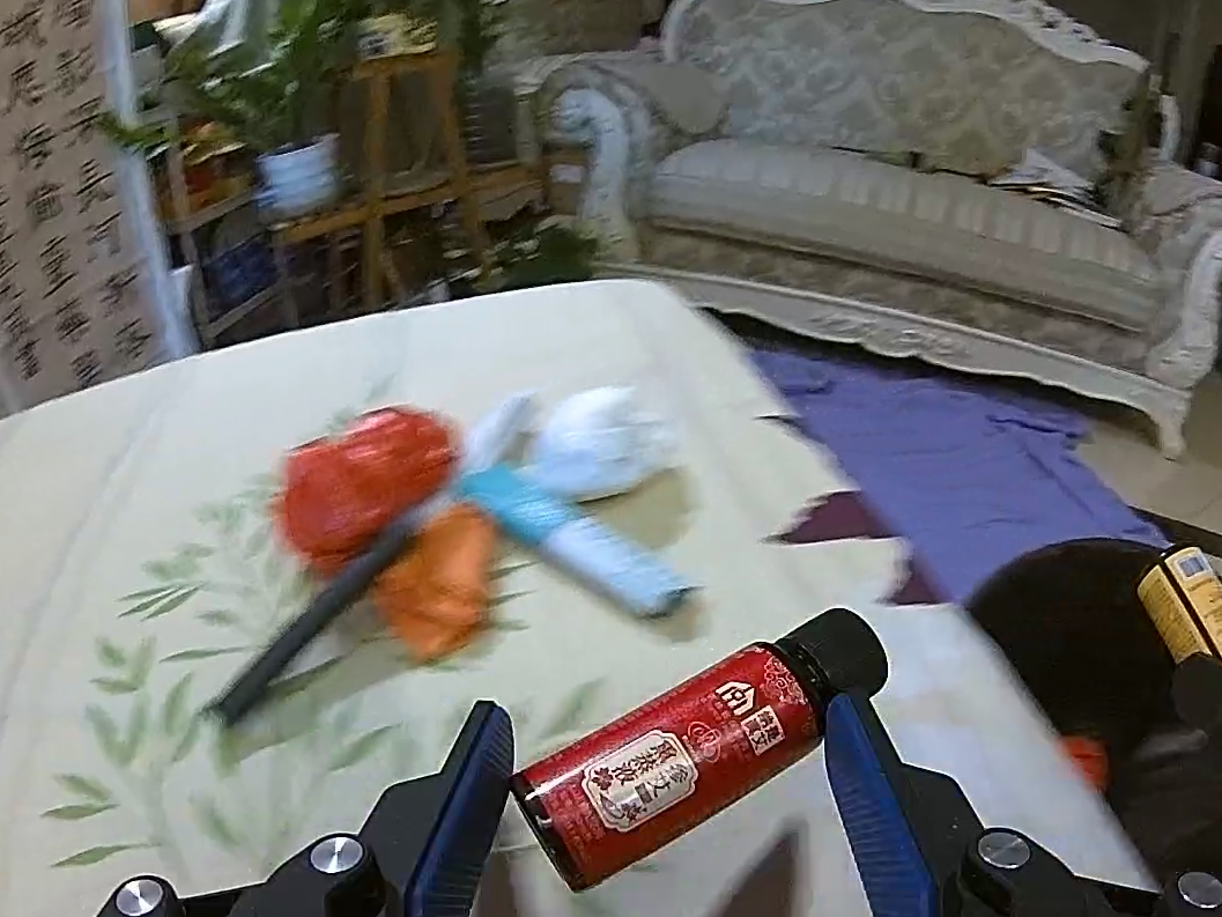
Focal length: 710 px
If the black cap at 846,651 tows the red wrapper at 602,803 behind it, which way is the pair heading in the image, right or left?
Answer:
Right.
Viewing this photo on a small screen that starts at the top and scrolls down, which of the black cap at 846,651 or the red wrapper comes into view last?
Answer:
The red wrapper.
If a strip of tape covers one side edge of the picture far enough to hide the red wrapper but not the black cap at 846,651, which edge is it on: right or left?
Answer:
Left.
